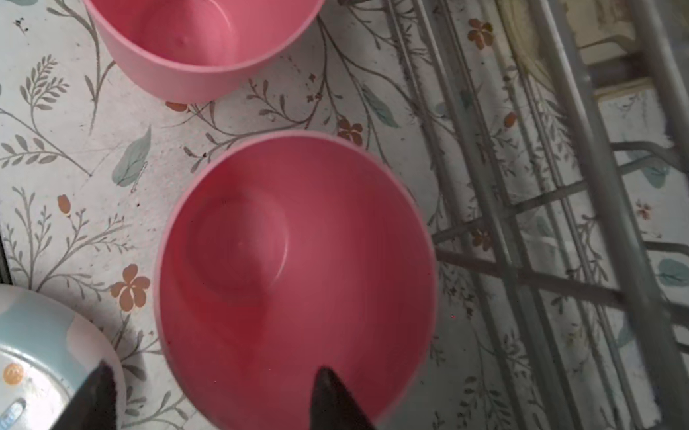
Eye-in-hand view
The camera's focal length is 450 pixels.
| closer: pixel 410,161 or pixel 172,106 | pixel 172,106 |
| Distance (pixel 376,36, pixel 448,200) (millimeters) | 91 |
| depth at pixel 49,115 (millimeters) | 180 |
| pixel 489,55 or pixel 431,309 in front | pixel 431,309 |
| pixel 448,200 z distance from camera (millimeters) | 265 |
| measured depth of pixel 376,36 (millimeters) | 245 |
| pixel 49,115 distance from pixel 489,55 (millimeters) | 239 |
